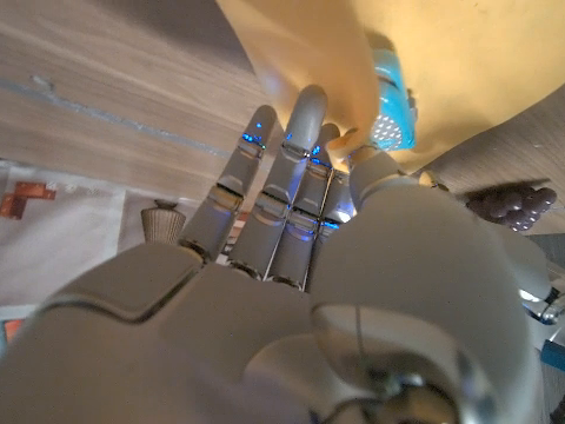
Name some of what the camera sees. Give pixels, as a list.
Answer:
- felt (301,47)

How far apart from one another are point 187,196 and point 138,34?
1.174 ft

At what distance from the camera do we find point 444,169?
0.282 m

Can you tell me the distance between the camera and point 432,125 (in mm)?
204

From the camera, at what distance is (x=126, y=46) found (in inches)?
6.69

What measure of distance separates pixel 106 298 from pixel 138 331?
0.035 feet

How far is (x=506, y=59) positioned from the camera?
141 millimetres

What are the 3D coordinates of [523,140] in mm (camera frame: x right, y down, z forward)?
(205, -56, 215)

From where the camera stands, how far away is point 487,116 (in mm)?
186

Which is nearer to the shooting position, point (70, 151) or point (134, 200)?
point (70, 151)

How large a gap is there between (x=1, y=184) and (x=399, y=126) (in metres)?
0.538

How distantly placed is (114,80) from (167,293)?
0.203m

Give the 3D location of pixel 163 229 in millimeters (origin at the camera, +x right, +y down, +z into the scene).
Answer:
(-219, 30, 493)

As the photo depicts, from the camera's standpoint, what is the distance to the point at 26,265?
1.320ft

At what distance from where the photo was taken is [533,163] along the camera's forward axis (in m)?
0.247

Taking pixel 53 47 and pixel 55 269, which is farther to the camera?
pixel 55 269

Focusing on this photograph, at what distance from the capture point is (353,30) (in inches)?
4.54

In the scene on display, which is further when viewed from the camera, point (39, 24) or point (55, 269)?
point (55, 269)
